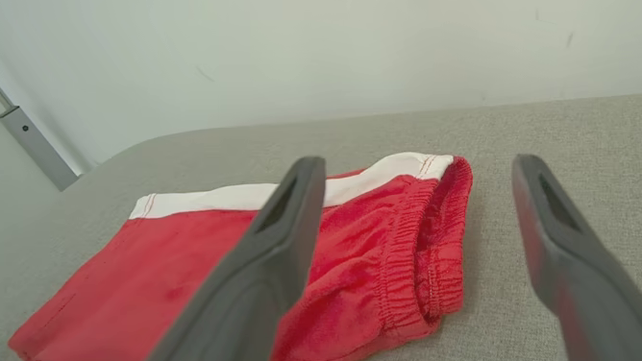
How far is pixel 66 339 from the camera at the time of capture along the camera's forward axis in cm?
35.8

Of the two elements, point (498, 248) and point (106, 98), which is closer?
point (498, 248)

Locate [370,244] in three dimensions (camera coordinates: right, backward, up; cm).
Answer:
(2.7, -26.3, -3.5)

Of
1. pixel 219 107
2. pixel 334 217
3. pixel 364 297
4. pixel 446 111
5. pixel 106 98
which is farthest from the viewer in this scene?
pixel 106 98

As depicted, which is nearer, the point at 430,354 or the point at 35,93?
the point at 430,354

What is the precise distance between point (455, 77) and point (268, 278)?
1.779 feet

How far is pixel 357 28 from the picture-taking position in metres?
0.602

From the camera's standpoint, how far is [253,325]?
0.255 ft

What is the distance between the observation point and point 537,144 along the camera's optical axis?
336 millimetres

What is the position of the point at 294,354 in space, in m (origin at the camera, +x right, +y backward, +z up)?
(-0.011, -0.257, -0.087)

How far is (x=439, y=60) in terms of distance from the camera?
57.2cm

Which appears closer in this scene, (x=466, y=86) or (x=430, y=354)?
(x=430, y=354)

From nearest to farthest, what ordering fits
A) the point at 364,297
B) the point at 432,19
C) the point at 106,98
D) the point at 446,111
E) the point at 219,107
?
the point at 364,297 < the point at 446,111 < the point at 432,19 < the point at 219,107 < the point at 106,98

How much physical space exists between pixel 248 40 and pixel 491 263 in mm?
548

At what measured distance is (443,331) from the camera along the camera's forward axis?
24.7 centimetres

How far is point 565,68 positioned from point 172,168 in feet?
1.508

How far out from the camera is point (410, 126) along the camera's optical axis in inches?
17.38

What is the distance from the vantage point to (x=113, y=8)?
0.800 m

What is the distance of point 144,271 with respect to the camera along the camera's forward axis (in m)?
0.381

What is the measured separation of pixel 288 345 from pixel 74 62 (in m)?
0.866

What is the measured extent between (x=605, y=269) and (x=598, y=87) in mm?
516

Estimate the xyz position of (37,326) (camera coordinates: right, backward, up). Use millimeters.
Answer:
(-190, -383, -99)

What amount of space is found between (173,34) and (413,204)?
629mm
